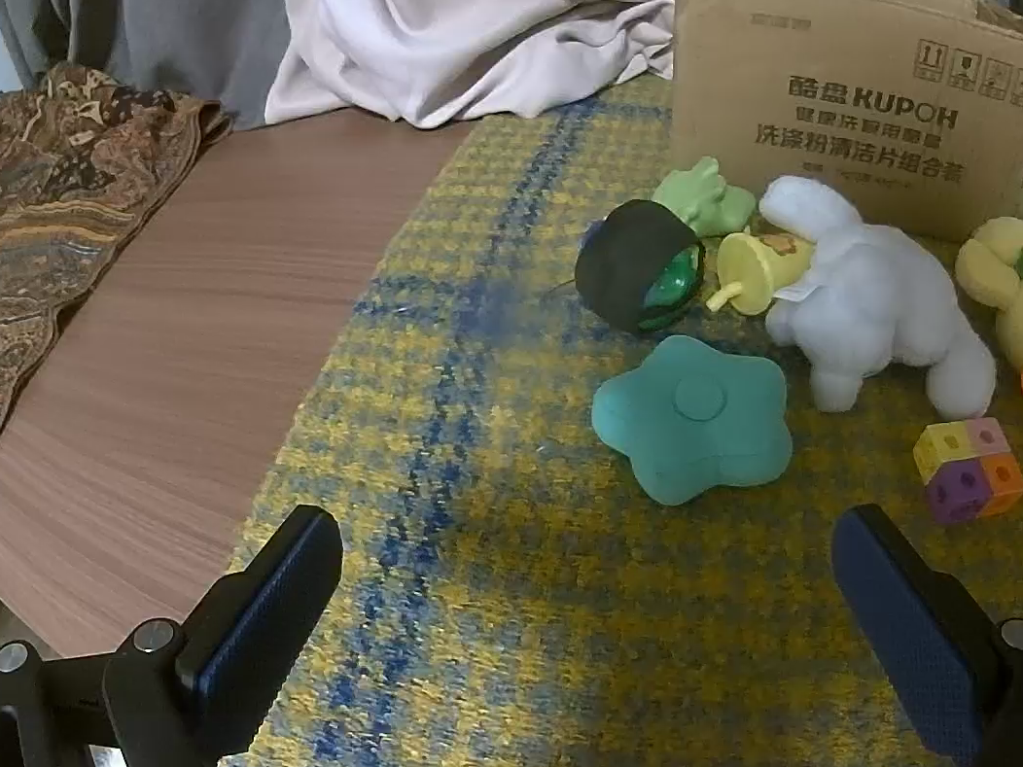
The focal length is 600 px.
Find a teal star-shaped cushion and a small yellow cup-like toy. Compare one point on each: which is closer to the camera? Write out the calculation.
Teal star-shaped cushion: at (698, 414), depth ≈ 22.9 cm
Small yellow cup-like toy: at (752, 264), depth ≈ 28.4 cm
Compare the depths: 22.9 < 28.4
Answer: teal star-shaped cushion
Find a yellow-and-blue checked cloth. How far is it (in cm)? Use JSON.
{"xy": [557, 685], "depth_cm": 17.7}
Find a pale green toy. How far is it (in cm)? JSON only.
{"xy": [698, 194], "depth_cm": 32.5}
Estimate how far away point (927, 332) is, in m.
0.235
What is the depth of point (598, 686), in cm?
17.6
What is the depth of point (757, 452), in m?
0.217
